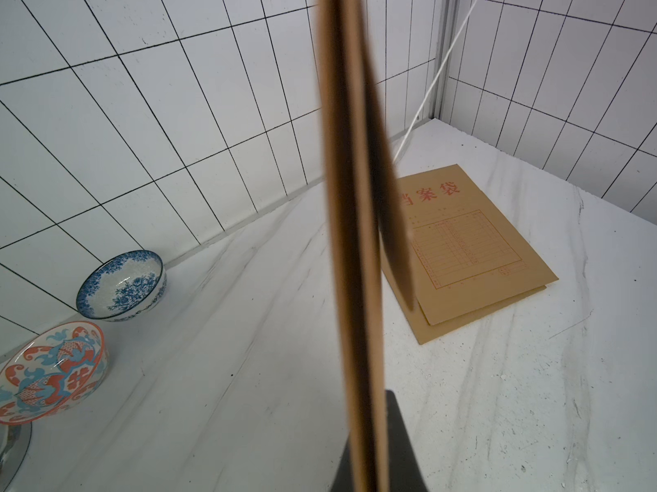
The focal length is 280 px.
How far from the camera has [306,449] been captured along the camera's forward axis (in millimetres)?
336

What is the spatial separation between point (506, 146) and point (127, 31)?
777mm

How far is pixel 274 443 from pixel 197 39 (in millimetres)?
520

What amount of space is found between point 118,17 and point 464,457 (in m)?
0.645

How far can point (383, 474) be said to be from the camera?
0.059 metres

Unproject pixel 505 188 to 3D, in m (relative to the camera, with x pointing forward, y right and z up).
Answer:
(0.560, 0.391, 0.118)

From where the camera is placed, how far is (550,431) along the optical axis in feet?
0.991

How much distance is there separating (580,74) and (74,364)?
96.5 centimetres

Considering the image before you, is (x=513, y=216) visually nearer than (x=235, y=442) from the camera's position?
No

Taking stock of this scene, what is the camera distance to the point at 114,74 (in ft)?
1.319

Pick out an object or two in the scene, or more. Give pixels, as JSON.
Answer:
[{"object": "bag", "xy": [356, 254]}]

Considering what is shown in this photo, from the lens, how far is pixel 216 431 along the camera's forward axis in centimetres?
36.4

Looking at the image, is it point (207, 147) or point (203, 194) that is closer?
point (207, 147)

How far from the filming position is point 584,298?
0.392m

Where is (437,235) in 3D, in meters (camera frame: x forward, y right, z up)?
(0.505, 0.212, 0.018)

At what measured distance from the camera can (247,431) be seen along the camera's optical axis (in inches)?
14.11

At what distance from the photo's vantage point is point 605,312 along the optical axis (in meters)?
0.373

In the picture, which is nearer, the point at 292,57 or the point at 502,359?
the point at 502,359
